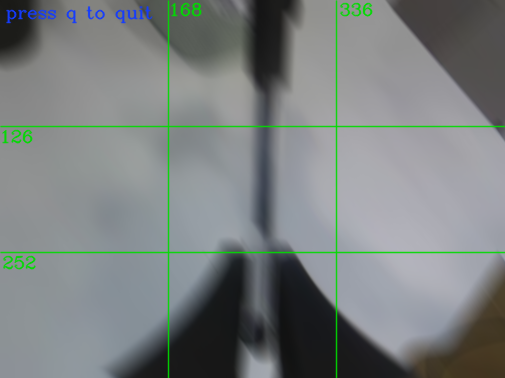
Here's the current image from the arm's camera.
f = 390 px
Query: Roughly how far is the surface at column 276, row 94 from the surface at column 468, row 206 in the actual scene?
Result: 20.7 inches
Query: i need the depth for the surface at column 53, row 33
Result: 15.5 inches
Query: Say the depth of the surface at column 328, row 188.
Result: 17.6 inches
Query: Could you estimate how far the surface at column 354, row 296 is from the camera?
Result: 15.5 inches
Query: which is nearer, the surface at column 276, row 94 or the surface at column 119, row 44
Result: The surface at column 276, row 94
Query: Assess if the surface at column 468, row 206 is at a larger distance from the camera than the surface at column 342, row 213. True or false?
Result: True
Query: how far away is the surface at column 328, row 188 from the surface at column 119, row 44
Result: 11.0 inches
